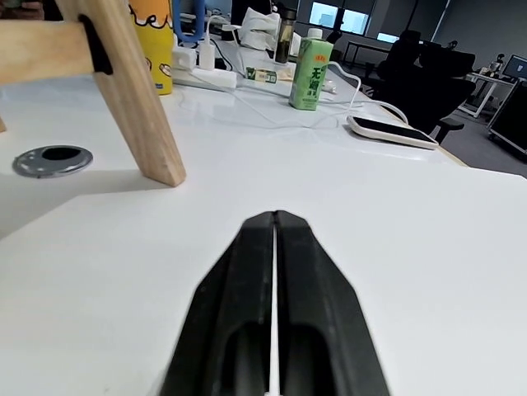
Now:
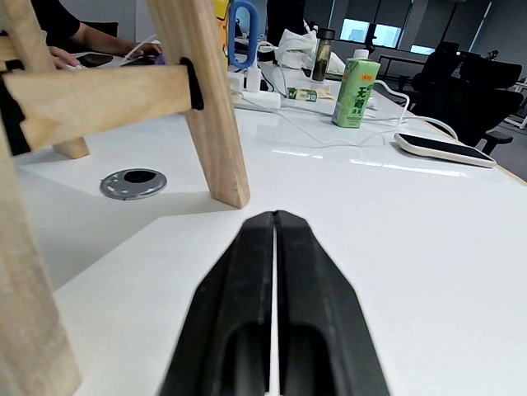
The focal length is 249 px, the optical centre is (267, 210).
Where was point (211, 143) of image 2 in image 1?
[128, 112]
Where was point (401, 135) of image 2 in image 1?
[354, 118]
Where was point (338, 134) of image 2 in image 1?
[292, 115]
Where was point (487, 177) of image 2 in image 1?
[430, 159]
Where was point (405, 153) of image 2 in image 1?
[356, 135]
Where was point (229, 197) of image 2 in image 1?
[160, 174]
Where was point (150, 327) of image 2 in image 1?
[45, 311]
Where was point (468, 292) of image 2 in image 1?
[391, 262]
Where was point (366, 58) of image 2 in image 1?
[320, 38]
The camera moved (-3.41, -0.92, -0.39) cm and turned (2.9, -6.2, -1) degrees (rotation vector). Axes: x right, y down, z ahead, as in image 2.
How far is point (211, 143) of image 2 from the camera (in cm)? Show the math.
In image 1: (128, 112)
Lens distortion: small
Corrected for the turn = (128, 112) rotated by (-2.9, 6.2, 1) degrees = (165, 129)
Disparity in x = 165 - 211 = -46 px
Pixels from centre = 165 - 267 = -102 px
Depth = (focal length * move right - pixels from centre * move ahead) / disparity = (249 * (-3.41) - (-102) * (-0.39)) / (-46) = (-849.09 - 39.78) / (-46) = -888.87 / (-46) = 19.3 cm
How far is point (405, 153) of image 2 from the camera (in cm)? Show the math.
In image 1: (356, 135)
Lens distortion: small
Corrected for the turn = (356, 135) rotated by (-2.9, 6.2, 1) degrees = (387, 147)
Disparity in x = 387 - 405 = -18 px
Pixels from centre = 387 - 267 = 120 px
Depth = (focal length * move right - pixels from centre * move ahead) / disparity = (249 * (-3.41) - 120 * (-0.39)) / (-18) = (-849.09 - (-46.8)) / (-18) = -802.29 / (-18) = 44.6 cm
